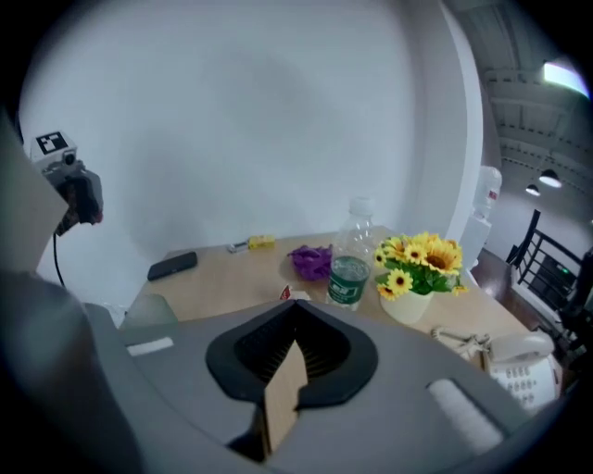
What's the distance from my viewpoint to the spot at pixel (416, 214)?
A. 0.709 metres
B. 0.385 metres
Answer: A
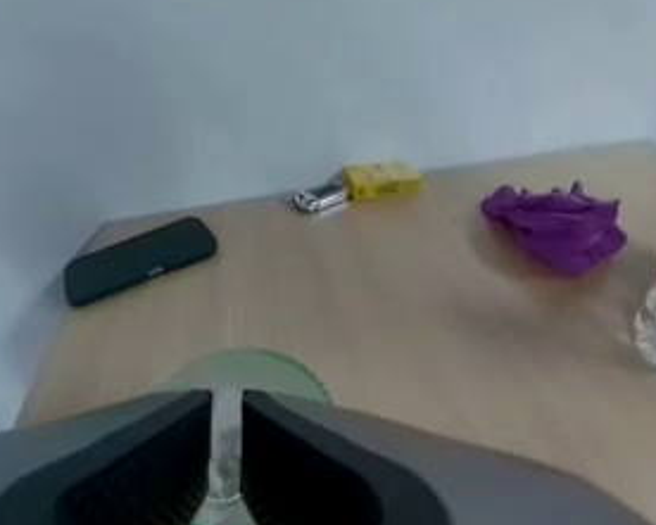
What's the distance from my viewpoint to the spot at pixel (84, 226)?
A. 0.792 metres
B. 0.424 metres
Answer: B
